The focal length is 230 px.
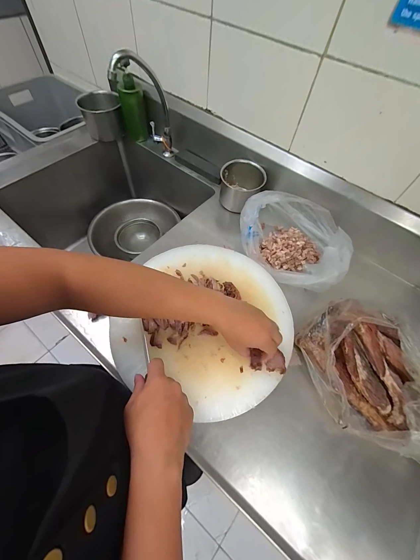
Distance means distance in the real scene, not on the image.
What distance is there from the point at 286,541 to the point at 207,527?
3.005ft

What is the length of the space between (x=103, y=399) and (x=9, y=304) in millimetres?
148

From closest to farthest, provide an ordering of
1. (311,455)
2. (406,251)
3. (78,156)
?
(311,455) → (406,251) → (78,156)

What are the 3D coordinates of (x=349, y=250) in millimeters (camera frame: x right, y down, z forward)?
(340, -72, 572)

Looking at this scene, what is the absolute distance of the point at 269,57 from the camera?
26.76 inches

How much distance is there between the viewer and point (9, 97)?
1209 mm

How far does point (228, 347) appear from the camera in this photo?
44.1 cm

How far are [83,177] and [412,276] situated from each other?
1133mm

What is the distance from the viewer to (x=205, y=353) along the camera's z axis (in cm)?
43.7

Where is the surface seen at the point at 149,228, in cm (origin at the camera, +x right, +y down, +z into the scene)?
(-27.4, -23.6, 106.4)

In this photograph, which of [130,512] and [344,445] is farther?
[344,445]

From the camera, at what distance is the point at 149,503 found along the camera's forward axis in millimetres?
224

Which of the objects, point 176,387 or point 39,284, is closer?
point 39,284

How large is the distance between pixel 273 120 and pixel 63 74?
1172mm

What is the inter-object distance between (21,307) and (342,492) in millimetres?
573

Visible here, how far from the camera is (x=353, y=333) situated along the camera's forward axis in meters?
0.479

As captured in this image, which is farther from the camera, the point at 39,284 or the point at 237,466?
the point at 237,466

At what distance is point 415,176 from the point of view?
0.535m

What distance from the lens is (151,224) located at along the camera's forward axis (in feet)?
3.463

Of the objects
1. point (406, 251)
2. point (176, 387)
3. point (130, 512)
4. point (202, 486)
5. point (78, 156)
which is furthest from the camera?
point (202, 486)

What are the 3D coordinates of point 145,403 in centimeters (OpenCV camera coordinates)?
(-7.6, 14.6, 27.6)

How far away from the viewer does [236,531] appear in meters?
0.985

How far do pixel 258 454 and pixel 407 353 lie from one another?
316 millimetres
